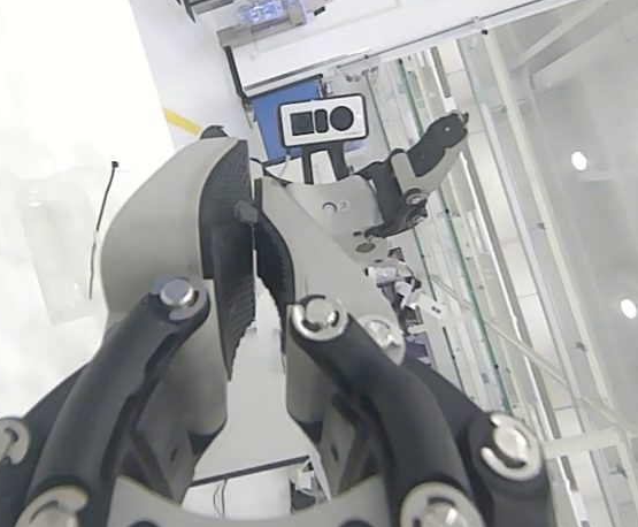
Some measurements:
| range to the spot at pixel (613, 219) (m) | 4.8 |
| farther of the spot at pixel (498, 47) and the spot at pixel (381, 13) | spot at pixel (498, 47) |
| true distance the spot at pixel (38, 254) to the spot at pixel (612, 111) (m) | 5.0 |
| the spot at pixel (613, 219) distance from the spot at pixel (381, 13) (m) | 2.7 |
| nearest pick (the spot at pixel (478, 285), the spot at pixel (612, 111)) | spot at pixel (612, 111) |
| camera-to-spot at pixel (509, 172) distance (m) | 5.4 |
